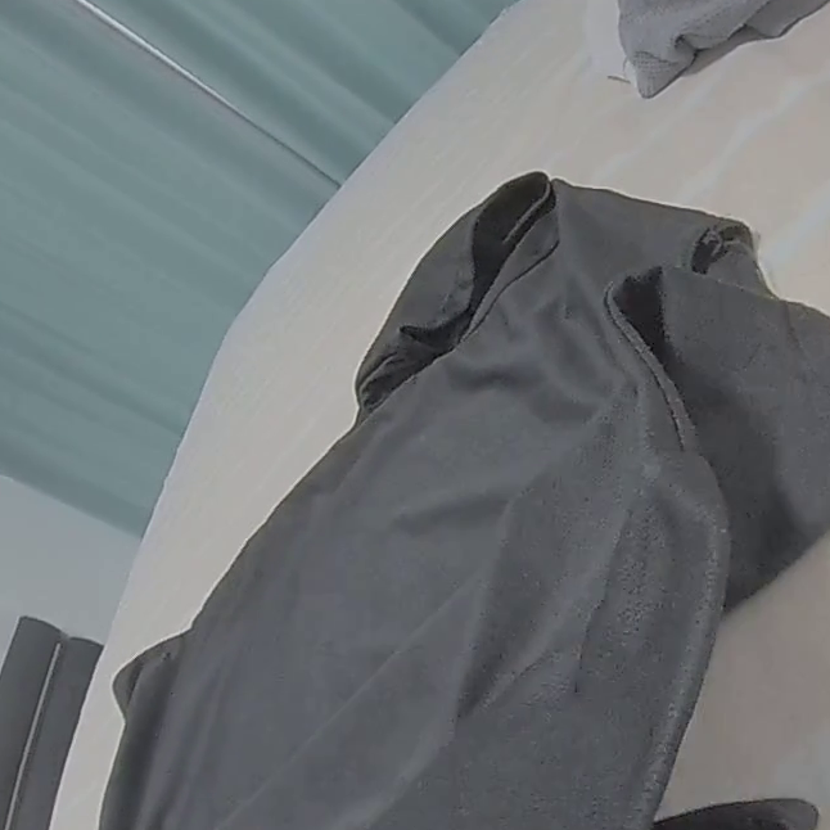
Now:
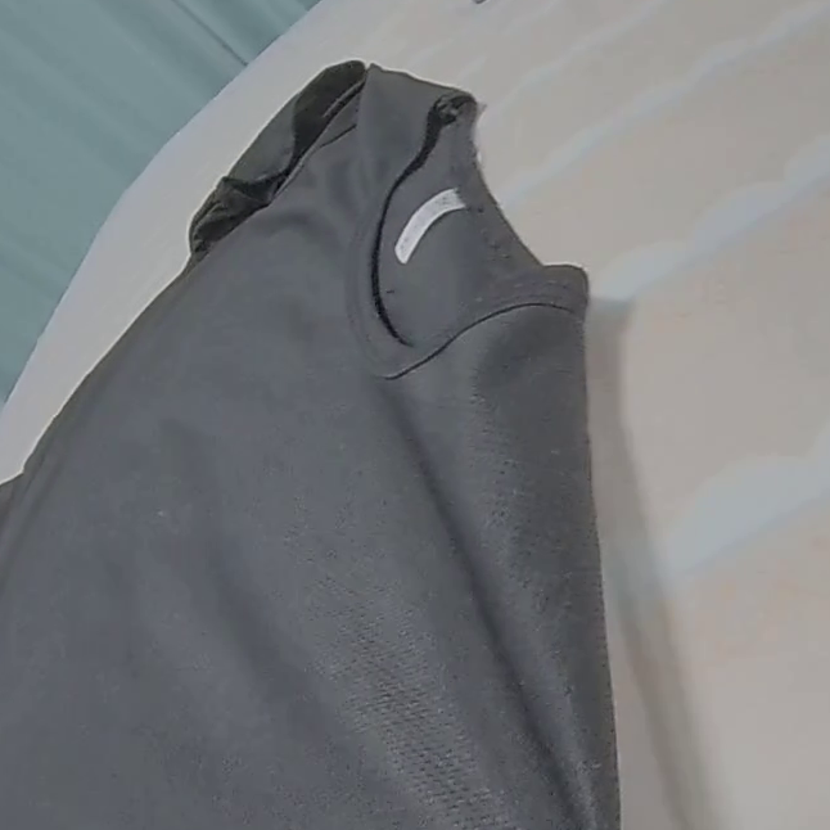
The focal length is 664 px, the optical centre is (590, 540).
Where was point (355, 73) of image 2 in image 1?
[536, 189]
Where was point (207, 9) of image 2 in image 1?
[291, 133]
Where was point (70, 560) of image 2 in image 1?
[289, 825]
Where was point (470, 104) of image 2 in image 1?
[742, 231]
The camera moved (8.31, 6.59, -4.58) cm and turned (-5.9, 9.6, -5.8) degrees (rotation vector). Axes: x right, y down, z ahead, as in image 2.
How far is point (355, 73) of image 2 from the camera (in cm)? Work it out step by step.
Match in image 1: (536, 189)
Lens distortion: too large to triangulate
Depth ≈ 34.7 cm
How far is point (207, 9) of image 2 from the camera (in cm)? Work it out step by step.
Match in image 1: (291, 133)
Lens distortion: too large to triangulate
Depth ≈ 112.2 cm
